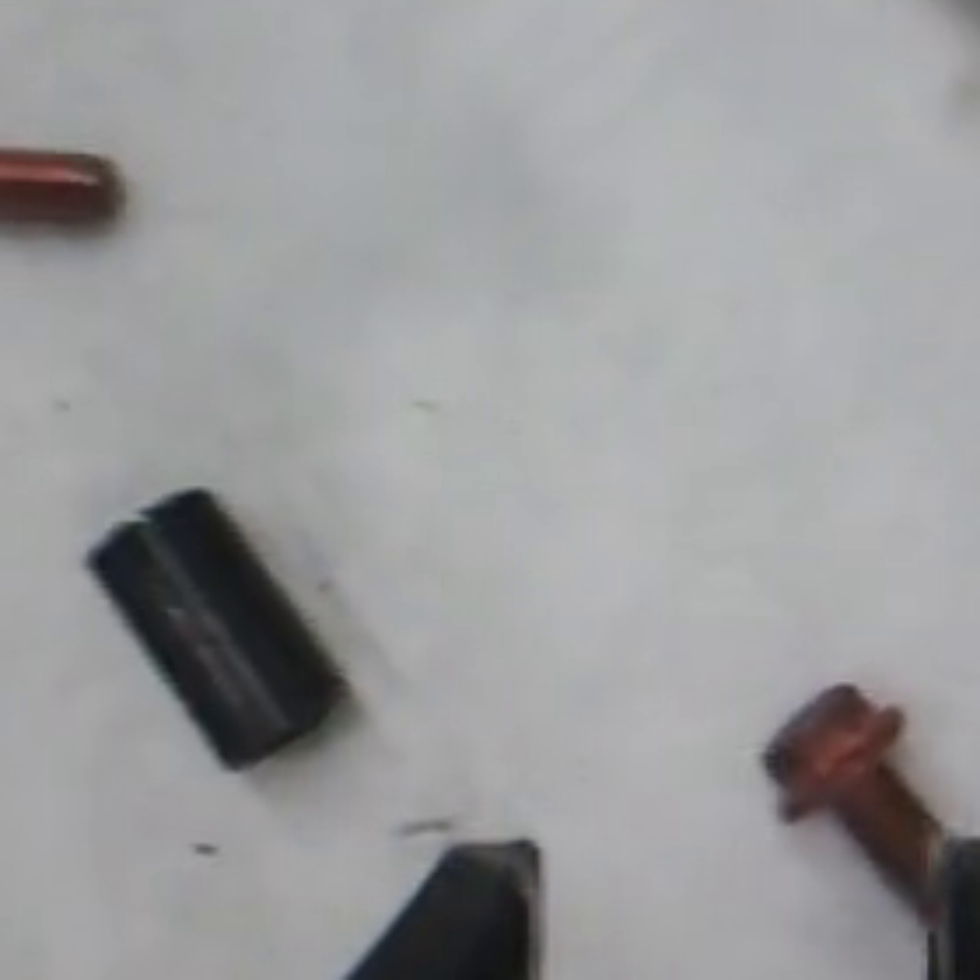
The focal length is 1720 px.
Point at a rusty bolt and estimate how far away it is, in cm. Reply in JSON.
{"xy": [827, 757], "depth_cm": 21.5}
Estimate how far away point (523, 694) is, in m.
0.227
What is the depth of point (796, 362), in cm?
22.9
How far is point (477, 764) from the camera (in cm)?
22.7
